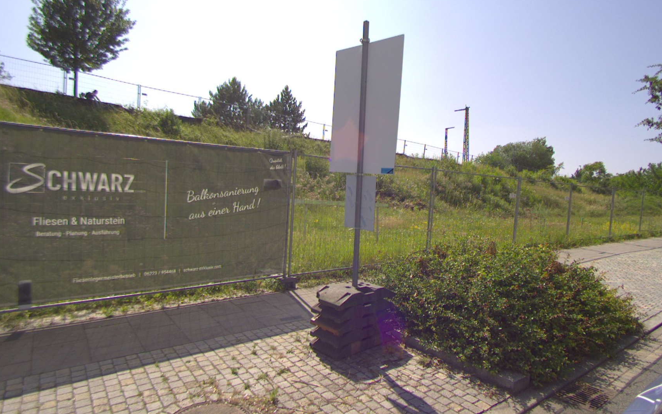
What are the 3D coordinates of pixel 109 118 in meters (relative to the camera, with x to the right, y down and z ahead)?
(-11.20, -4.29, 19.76)

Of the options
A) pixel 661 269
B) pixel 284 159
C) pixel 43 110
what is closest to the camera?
pixel 284 159

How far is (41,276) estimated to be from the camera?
4069 millimetres

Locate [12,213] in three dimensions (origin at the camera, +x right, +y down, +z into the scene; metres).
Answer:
(-3.07, 0.06, 3.79)

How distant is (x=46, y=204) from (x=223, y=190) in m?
1.85

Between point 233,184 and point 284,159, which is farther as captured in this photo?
point 284,159

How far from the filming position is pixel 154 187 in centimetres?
456

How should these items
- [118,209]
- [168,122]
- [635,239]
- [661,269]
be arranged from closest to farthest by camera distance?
1. [118,209]
2. [661,269]
3. [635,239]
4. [168,122]

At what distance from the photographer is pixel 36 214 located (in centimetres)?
393

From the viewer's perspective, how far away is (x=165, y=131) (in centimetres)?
2156

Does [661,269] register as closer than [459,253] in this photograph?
No

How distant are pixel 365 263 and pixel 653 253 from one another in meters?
9.54

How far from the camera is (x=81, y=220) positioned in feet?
13.6

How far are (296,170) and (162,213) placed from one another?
1.95m

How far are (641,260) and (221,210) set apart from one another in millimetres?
10324

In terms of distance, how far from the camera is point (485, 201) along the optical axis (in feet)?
89.1

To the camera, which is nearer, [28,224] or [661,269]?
[28,224]

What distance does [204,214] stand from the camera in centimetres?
492

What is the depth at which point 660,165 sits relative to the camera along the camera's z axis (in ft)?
228

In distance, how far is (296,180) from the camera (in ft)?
19.0

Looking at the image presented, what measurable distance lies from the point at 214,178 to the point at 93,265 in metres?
1.62

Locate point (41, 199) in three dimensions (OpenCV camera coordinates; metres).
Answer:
(-2.88, -0.07, 3.92)

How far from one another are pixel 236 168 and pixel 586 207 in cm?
4183
